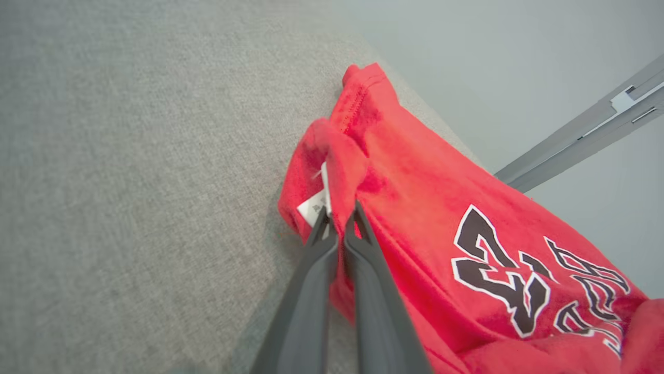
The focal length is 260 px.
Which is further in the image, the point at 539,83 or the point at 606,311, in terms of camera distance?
the point at 539,83

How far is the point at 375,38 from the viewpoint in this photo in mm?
669

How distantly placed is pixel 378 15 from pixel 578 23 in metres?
0.41

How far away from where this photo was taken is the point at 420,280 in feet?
0.45

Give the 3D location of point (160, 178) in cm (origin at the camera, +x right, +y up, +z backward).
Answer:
(-9.1, 0.3, -13.5)

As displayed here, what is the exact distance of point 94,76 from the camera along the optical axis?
0.15 metres

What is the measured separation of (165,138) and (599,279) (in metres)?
0.33

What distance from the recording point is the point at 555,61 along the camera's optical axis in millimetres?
442

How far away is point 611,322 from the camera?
0.551 feet

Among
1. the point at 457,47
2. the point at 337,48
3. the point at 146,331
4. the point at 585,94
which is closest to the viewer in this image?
the point at 146,331

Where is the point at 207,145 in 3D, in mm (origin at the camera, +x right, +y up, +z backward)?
(-75, 24, -155)

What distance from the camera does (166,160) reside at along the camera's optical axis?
141 mm

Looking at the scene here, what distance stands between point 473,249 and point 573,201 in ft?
1.60

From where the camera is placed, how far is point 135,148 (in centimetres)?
13.8

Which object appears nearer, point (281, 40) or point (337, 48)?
point (281, 40)

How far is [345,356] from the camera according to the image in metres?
0.12

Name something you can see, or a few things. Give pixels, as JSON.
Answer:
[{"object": "white label", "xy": [313, 206]}]

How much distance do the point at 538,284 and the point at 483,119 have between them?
1.563 ft
